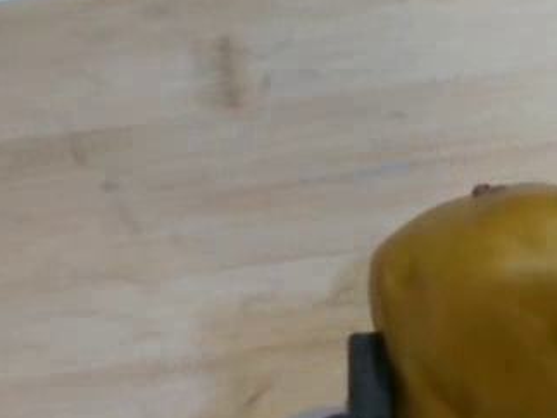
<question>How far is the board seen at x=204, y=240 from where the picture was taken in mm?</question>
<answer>317</answer>
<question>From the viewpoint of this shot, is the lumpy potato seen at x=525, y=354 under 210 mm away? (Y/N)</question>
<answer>Y.</answer>
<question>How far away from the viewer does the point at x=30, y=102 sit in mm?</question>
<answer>328</answer>
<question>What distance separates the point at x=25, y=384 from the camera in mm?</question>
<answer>319</answer>
